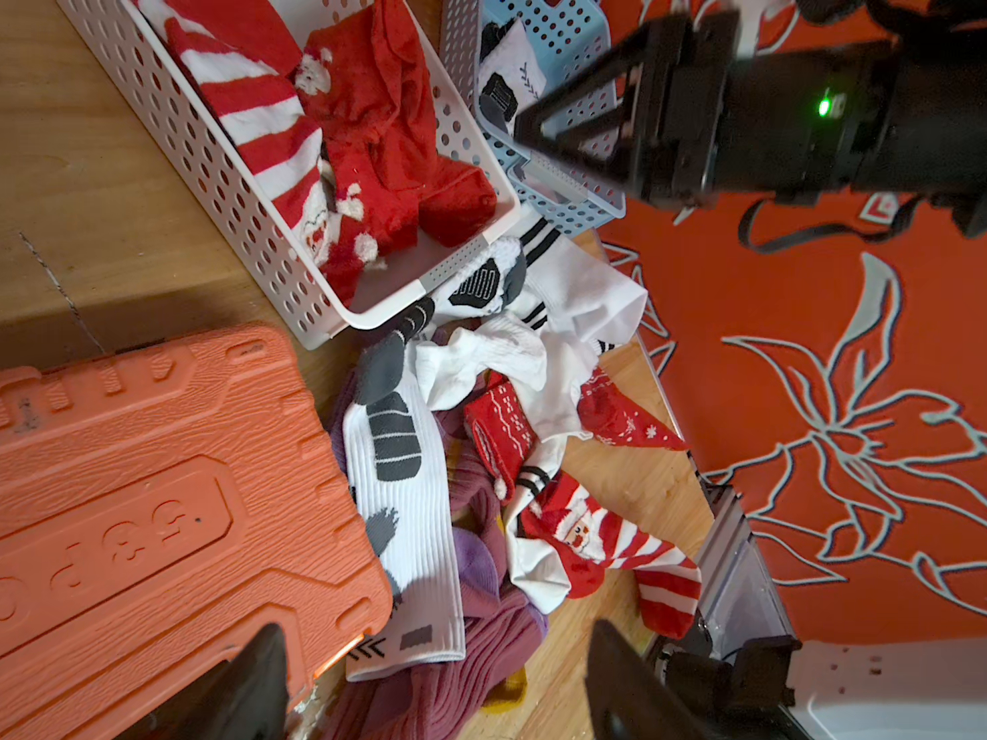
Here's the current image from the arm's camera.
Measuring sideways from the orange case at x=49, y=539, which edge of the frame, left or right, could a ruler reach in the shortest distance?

left

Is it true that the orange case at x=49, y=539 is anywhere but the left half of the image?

no

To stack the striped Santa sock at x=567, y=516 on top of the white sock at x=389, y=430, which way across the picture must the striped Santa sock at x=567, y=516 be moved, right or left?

left

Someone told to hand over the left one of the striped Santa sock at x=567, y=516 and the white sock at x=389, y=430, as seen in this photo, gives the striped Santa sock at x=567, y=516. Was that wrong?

yes

